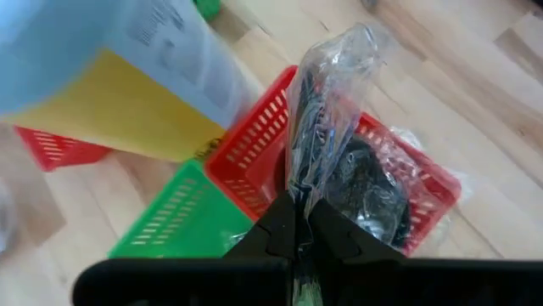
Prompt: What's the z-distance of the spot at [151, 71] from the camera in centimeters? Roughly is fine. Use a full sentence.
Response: The spot at [151, 71] has a depth from the camera of 12 cm.

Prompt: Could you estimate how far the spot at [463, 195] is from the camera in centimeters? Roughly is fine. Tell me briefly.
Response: The spot at [463, 195] sits 23 cm from the camera.

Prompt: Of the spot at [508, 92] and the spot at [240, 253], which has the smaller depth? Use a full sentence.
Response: From the camera's viewpoint, the closer of the spot at [508, 92] and the spot at [240, 253] is the spot at [240, 253].

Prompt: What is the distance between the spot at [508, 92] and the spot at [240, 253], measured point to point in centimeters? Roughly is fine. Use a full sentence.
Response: The 3D distance between the spot at [508, 92] and the spot at [240, 253] comes to 29 cm.

